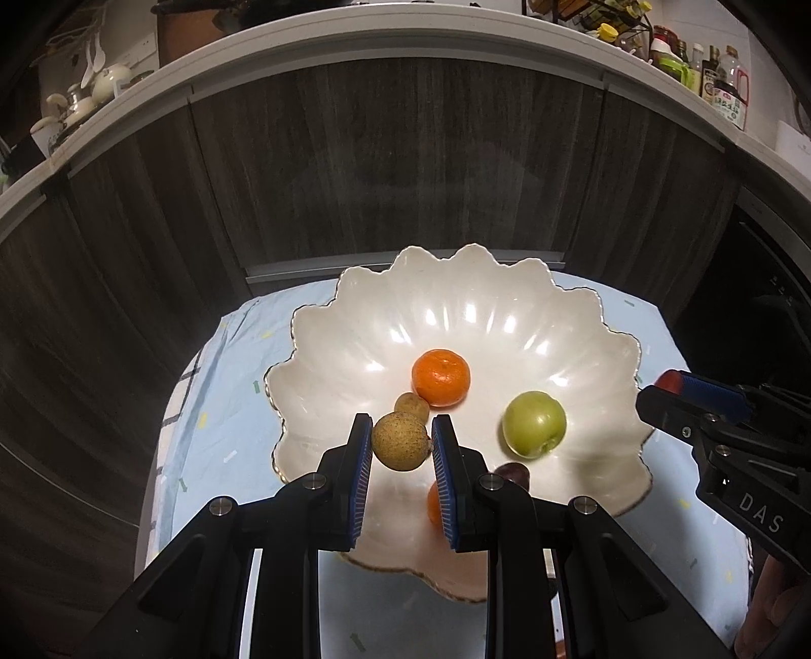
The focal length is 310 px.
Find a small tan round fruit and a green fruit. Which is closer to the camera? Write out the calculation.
Small tan round fruit: at (401, 444), depth ≈ 10.6 cm
Green fruit: at (533, 422), depth ≈ 19.1 cm
Comparison: 10.6 < 19.1
Closer to the camera: small tan round fruit
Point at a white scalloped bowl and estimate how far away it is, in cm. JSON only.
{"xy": [522, 332], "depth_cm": 28.1}
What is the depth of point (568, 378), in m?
0.25
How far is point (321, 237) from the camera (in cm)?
46.1
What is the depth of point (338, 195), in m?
0.41
